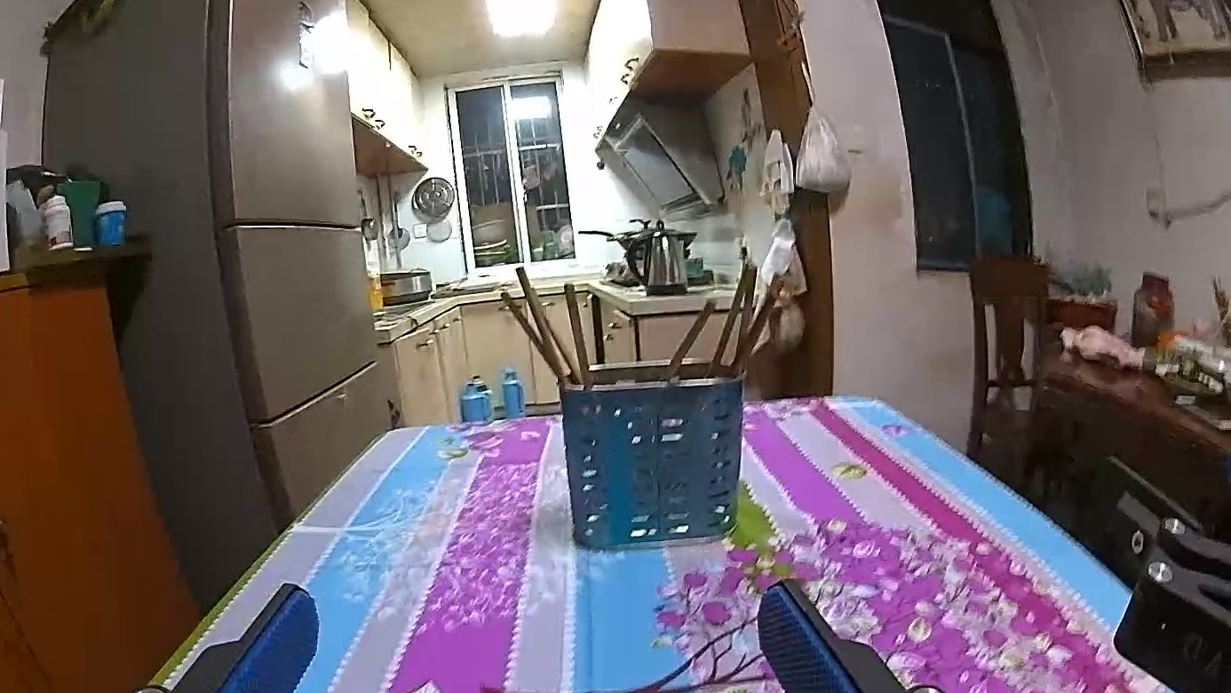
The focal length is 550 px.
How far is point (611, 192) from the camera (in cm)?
342.1
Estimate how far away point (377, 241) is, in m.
3.31
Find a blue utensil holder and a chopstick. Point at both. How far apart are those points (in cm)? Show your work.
Blue utensil holder: at (651, 451), depth: about 42.9 cm
Chopstick: at (671, 376), depth: about 44.6 cm
Offset across the image: about 6.5 cm
Depth offset = 44.6 - 42.9 = 1.7 cm
Total distance = sqrt(offset across the image^2 + depth offset^2) = sqrt(6.5^2 + 1.7^2) = 6.7 cm
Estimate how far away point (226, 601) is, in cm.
41.8
